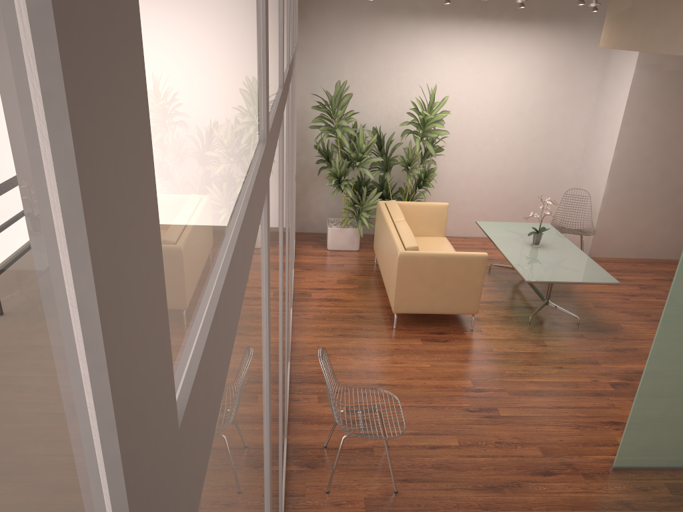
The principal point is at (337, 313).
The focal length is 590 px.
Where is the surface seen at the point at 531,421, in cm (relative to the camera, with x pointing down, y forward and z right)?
(84, 457, 150)

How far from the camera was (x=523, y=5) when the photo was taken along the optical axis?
6.38 metres

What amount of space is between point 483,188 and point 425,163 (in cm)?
117

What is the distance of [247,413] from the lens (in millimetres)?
925

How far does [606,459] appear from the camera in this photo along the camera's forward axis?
4192 millimetres

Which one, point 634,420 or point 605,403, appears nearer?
point 634,420

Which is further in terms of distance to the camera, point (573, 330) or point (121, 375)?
point (573, 330)

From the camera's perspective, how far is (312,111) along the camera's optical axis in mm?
7615

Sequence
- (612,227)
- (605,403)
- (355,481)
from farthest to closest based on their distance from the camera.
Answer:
(612,227)
(605,403)
(355,481)

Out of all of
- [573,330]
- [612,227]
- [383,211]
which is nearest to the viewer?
[573,330]

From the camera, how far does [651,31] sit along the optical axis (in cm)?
371

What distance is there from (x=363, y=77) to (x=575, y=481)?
556 centimetres

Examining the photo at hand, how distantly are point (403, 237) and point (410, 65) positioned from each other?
2.87 metres

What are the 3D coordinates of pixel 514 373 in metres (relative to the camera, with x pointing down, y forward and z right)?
(0.53, 5.18, 1.56)

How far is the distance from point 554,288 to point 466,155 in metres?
2.26

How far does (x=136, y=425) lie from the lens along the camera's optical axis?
0.85 feet

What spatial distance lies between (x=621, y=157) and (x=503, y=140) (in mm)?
1483

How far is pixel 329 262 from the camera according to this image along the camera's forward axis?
7.36 metres

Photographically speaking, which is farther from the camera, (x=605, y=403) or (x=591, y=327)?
(x=591, y=327)

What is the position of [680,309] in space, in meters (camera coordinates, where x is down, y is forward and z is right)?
(-0.02, 3.55, 2.07)

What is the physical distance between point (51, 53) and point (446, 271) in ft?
18.2

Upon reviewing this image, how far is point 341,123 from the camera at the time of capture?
689cm

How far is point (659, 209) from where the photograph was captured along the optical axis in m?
7.70
